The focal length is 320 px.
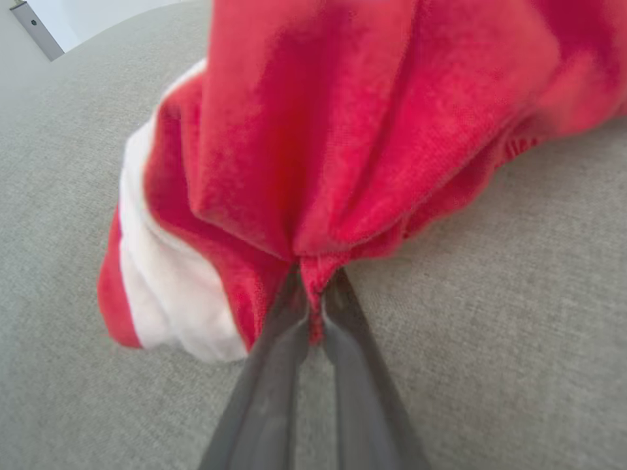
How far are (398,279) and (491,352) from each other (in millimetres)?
29

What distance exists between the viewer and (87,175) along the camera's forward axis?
175mm

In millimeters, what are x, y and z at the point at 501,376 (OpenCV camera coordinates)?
(42, 32, 67)

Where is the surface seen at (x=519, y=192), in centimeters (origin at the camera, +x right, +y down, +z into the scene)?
(6.1, -1.3, 9.2)

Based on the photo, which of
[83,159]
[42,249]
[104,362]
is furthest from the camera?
[83,159]

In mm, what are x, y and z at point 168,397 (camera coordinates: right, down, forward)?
(-43, 48, 92)

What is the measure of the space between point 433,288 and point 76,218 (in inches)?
6.58

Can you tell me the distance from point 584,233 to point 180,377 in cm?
12.1

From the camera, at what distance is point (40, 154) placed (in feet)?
0.698

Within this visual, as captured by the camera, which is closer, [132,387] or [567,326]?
[567,326]

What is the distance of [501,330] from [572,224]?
0.120 feet

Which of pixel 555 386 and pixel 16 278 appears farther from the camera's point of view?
pixel 16 278

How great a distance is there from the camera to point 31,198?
0.186 meters

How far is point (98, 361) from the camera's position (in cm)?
10.9

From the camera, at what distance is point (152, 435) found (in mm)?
87

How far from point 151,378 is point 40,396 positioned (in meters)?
0.049

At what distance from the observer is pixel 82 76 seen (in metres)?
0.279

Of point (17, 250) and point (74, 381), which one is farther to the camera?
point (17, 250)

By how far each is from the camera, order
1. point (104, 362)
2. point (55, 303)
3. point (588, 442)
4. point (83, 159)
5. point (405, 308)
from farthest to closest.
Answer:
1. point (83, 159)
2. point (55, 303)
3. point (104, 362)
4. point (405, 308)
5. point (588, 442)

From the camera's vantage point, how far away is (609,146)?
93 mm

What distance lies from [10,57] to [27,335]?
104.4 centimetres

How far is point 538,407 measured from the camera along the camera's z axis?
61 mm

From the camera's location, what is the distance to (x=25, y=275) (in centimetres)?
15.0
